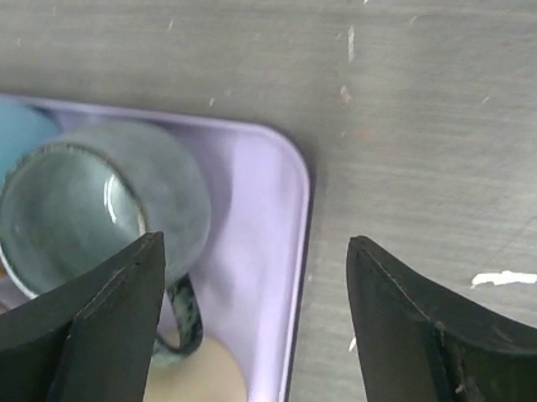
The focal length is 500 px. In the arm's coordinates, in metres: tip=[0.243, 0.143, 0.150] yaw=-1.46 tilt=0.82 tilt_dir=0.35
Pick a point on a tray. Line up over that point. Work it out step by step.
Tray: pixel (247, 274)
Where the gripper would land: (318, 198)
Gap right in the image ≈ -0.042 m
Gap up in the image ≈ -0.047 m
Image right, in the arm's axes = (cos(yaw), sin(yaw)) = (cos(-1.46), sin(-1.46)) = (0.111, -0.994)
Image up, in the arm's axes = (-sin(yaw), cos(yaw)) = (0.994, 0.111)
Move = gap right × image right + gap up × image up = -0.042 × (0.111, -0.994) + (-0.047) × (0.994, 0.111) = (-0.051, 0.037) m
Goal = tip + move = (0.243, 0.143) + (-0.051, 0.037) = (0.192, 0.180) m
Length of the move = √((-0.051)² + 0.037²) = 0.063 m
Already lined up (within 0.02 m)? 0.063 ≥ 0.02, so no
